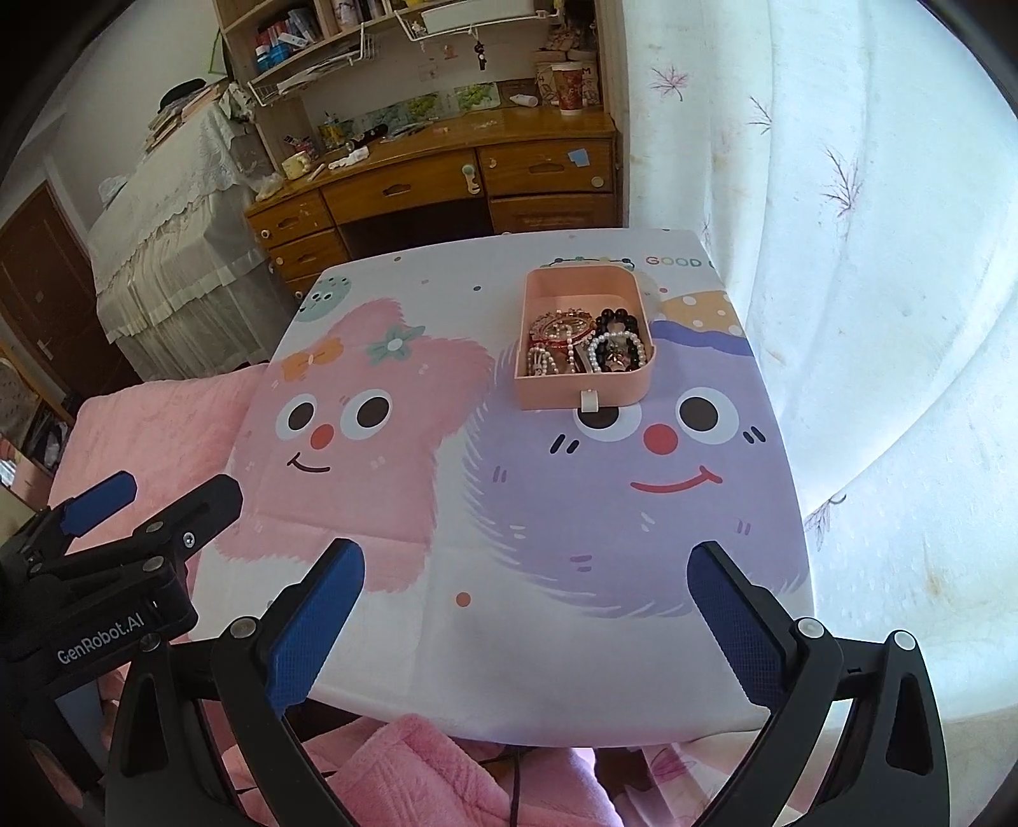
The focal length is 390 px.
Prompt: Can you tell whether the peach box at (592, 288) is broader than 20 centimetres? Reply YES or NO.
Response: NO

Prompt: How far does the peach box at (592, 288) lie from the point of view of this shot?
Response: 464 millimetres

